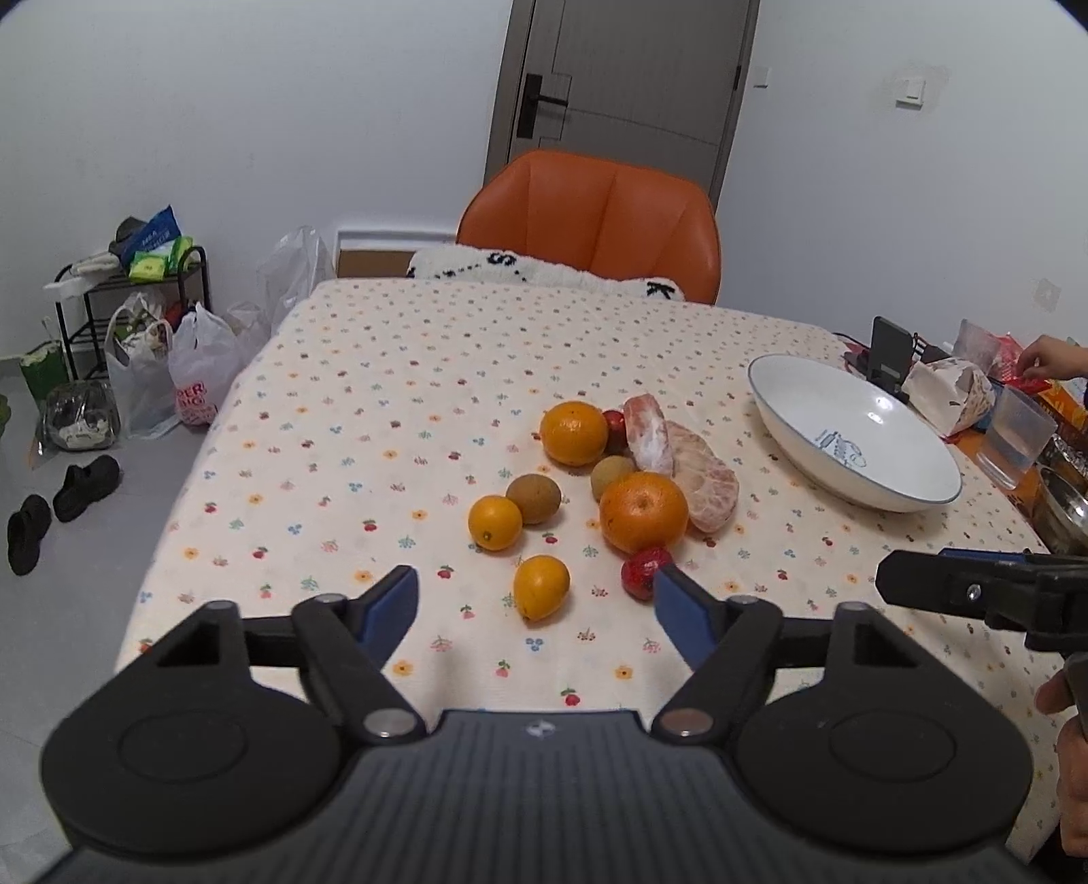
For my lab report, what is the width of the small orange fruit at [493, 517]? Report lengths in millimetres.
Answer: 25 mm, roughly.
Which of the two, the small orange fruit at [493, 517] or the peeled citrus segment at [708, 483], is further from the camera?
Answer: The farther one is the peeled citrus segment.
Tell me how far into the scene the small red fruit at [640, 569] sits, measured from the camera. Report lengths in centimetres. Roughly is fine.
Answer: I'd estimate 22 cm.
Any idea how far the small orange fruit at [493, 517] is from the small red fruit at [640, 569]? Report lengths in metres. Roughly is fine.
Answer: Straight line: 0.07 m.
